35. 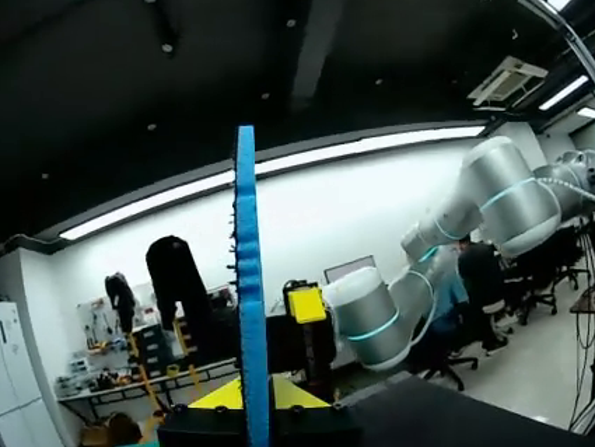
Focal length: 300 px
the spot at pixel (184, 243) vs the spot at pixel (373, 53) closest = The spot at pixel (184, 243)
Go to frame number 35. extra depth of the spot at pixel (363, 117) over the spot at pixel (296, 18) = 5.0 ft
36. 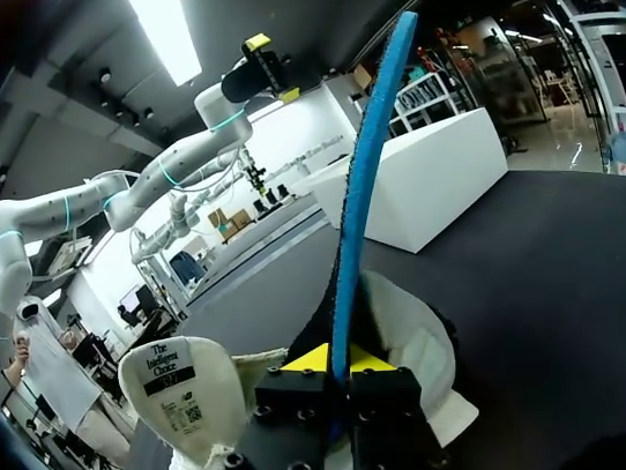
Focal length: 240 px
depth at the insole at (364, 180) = 0.2 ft
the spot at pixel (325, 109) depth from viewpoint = 15.0 ft
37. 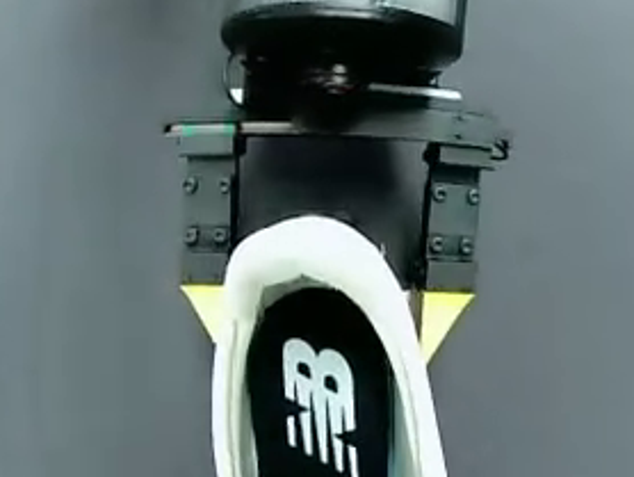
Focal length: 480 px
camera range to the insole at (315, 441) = 0.6 ft
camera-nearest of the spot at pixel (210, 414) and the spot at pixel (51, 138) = The spot at pixel (210, 414)
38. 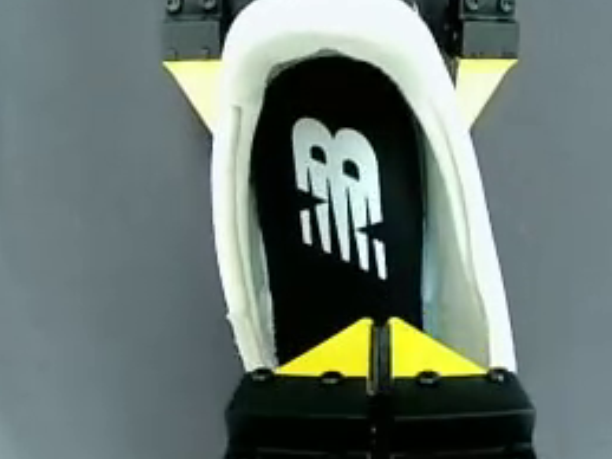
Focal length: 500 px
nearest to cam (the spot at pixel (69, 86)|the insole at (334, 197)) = The insole at (334, 197)
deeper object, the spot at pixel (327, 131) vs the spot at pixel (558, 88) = The spot at pixel (558, 88)
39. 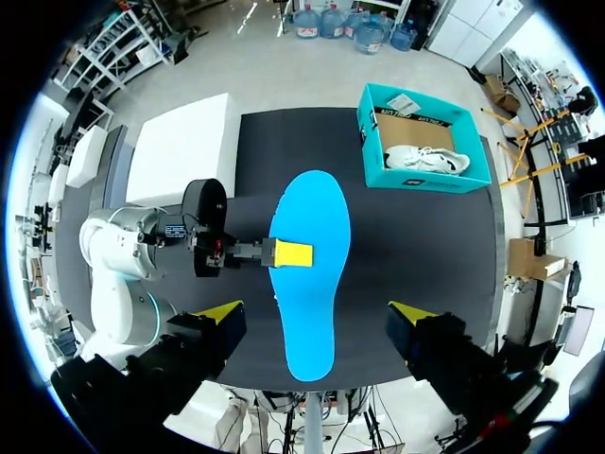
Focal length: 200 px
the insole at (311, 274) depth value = 0.7 ft
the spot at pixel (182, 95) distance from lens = 4.5 ft
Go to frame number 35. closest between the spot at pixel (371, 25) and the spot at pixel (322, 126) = The spot at pixel (371, 25)
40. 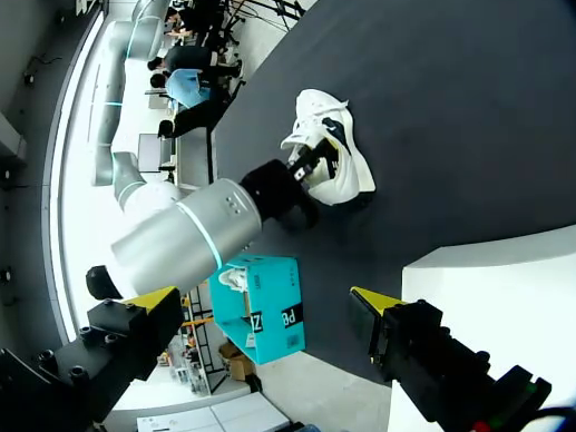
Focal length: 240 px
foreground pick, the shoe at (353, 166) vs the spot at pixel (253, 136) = The shoe at (353, 166)
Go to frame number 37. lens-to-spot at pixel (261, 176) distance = 0.8 ft
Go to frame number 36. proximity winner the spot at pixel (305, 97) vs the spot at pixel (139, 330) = The spot at pixel (139, 330)
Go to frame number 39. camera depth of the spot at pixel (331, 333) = 0.7 ft
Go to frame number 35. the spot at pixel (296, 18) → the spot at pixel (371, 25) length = 3.1 ft
